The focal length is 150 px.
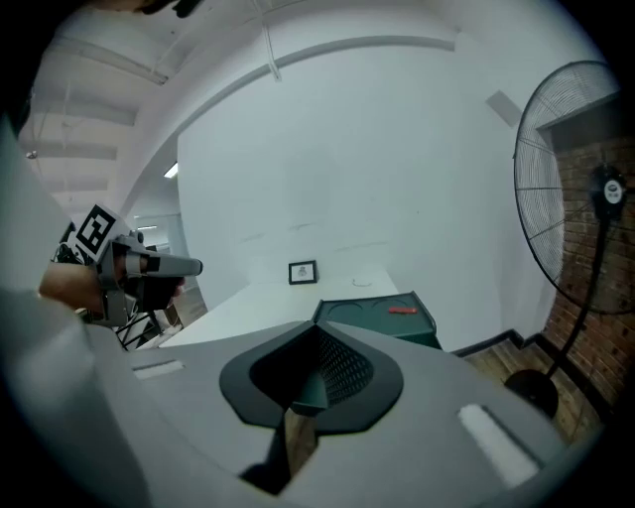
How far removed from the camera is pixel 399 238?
2.117 feet

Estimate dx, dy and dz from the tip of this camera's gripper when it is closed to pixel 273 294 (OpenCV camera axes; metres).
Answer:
(-0.212, 0.161, 0.580)

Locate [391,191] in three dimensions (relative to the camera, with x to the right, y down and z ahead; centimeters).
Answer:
(32.7, -26.1, 61.4)

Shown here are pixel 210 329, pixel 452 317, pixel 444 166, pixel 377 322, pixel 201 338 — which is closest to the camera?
pixel 377 322

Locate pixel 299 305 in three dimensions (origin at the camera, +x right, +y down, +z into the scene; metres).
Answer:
(-0.076, 0.212, 0.551)

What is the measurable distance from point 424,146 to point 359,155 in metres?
0.32

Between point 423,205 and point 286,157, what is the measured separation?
70.5 cm

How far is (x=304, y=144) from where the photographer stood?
0.65 m

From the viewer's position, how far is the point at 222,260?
0.91 metres

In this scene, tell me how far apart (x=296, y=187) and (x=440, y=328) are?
3.672 feet

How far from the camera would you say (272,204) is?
29.67 inches

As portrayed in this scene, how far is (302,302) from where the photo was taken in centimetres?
56.8

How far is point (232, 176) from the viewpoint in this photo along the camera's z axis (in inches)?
30.52

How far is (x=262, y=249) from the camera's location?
81.9 centimetres

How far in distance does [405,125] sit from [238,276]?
1258 millimetres

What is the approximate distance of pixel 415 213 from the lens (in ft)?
1.99

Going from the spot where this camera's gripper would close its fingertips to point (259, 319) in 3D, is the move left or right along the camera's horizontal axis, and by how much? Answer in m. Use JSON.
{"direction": "left", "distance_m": 0.207}

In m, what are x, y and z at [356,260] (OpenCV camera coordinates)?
(0.182, 0.052, 0.709)

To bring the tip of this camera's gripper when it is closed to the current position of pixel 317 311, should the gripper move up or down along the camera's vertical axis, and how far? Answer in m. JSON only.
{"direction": "down", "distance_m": 0.096}

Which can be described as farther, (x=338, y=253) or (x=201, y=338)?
(x=338, y=253)

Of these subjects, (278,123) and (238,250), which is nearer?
(278,123)

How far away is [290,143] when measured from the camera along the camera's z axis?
0.67 metres

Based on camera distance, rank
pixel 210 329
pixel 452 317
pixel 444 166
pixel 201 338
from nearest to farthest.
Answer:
pixel 201 338
pixel 210 329
pixel 444 166
pixel 452 317

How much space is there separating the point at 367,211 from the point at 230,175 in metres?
0.82

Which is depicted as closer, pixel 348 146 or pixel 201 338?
pixel 201 338

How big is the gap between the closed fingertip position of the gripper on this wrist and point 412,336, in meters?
0.22

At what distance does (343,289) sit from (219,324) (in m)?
0.51
